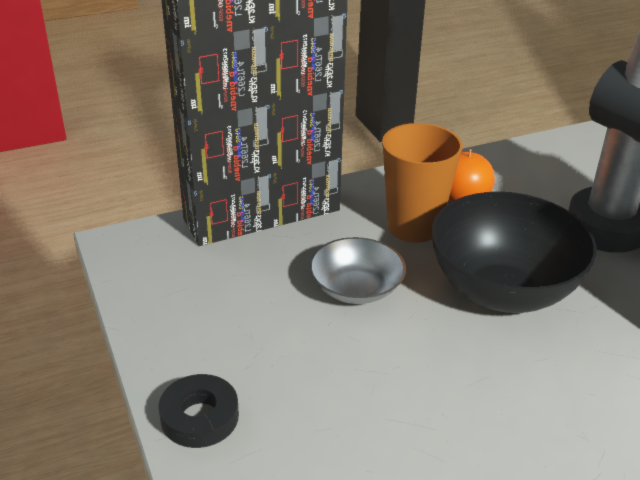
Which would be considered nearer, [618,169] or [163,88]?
[618,169]

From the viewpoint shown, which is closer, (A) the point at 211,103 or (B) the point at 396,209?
(A) the point at 211,103

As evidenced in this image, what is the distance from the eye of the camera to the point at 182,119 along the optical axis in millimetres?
880

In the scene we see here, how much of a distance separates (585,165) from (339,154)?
35.9 cm

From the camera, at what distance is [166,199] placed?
2582mm

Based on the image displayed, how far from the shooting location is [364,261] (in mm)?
927

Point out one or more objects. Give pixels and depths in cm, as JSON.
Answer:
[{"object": "cup", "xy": [418, 180], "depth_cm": 90.8}, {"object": "bowl", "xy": [512, 250], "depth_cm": 94.2}]

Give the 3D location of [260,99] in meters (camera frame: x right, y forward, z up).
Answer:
(-0.063, 0.883, 0.148)

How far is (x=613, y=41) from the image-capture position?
3587 millimetres

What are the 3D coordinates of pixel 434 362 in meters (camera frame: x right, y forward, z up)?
(0.112, 0.818, -0.119)

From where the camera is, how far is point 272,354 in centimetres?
82.3

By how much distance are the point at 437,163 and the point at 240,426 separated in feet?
1.139

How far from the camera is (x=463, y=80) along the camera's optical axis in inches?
128.62

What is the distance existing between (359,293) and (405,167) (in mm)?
144

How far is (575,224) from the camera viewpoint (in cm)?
89.8

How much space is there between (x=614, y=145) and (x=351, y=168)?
1850 millimetres

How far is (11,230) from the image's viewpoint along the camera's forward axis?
244.2 cm
